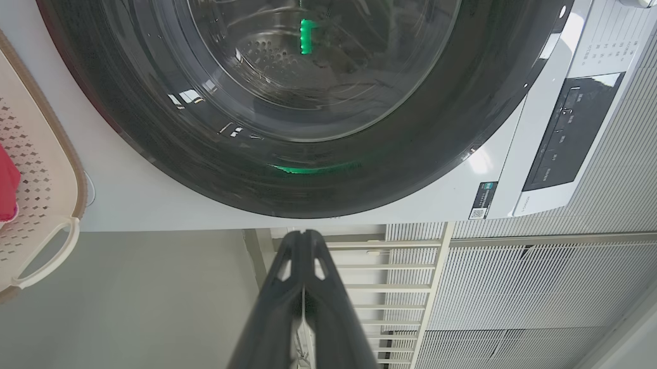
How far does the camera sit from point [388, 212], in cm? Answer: 42.6 cm.
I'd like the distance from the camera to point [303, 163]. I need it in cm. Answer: 34.6 cm.
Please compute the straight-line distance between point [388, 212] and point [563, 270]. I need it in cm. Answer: 146.9 cm.
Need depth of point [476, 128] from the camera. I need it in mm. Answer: 315 mm.
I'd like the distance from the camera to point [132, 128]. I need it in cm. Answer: 30.3 cm.
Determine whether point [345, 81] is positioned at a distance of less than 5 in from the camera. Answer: Nope.
